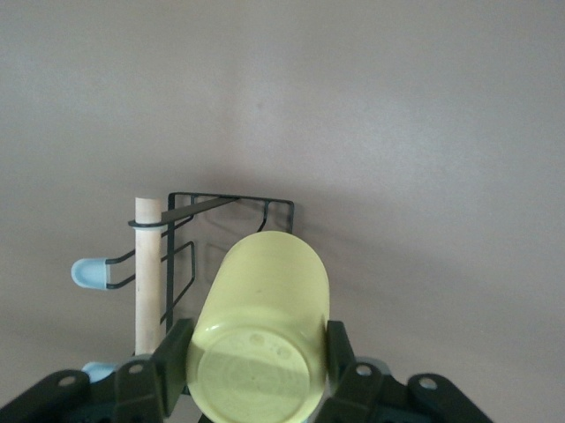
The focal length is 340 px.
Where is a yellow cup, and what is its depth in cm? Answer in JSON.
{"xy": [261, 330], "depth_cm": 13.2}
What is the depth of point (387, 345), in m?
0.356
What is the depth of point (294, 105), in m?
0.337
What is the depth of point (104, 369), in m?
0.228
